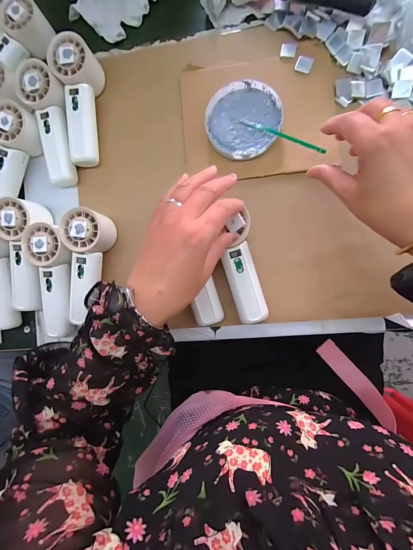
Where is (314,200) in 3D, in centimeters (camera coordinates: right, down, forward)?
(14.2, -9.9, 33.3)

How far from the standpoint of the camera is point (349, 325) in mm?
335

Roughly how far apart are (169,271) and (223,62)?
0.334 meters

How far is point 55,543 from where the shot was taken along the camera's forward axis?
173 millimetres

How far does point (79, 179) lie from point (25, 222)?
0.322 feet

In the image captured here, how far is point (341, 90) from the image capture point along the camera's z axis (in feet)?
1.089

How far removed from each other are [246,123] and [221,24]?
16.7cm

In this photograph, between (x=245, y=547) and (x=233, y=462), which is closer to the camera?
(x=245, y=547)

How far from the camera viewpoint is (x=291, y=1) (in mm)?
340

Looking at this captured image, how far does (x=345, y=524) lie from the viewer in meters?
0.169

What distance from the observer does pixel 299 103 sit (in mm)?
350

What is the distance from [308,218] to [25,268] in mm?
400

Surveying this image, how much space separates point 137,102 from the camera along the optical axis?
0.372 m

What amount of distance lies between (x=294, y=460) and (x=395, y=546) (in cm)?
7.3

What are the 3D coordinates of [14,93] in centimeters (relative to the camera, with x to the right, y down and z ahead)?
(-26.1, -24.7, 34.5)

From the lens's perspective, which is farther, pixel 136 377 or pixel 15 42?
pixel 15 42

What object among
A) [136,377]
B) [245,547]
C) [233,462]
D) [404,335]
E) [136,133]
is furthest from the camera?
[404,335]

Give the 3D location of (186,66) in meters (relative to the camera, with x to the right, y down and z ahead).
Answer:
(-0.028, -0.298, 0.361)

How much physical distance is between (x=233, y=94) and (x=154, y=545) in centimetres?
47.0

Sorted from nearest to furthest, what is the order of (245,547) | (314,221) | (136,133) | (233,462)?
(245,547) < (233,462) < (314,221) < (136,133)

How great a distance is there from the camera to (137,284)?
237mm

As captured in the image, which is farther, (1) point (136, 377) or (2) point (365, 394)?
(2) point (365, 394)

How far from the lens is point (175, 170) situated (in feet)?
1.195
